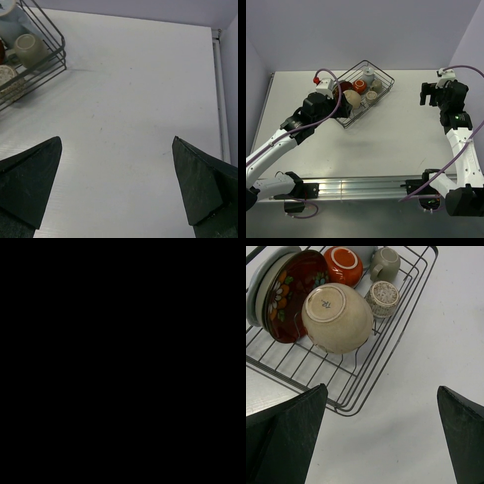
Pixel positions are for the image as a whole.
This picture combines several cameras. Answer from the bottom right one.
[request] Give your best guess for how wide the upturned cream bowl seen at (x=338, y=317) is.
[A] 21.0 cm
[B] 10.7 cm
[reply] B
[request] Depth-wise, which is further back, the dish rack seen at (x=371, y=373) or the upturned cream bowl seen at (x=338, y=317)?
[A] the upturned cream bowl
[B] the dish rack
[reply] B
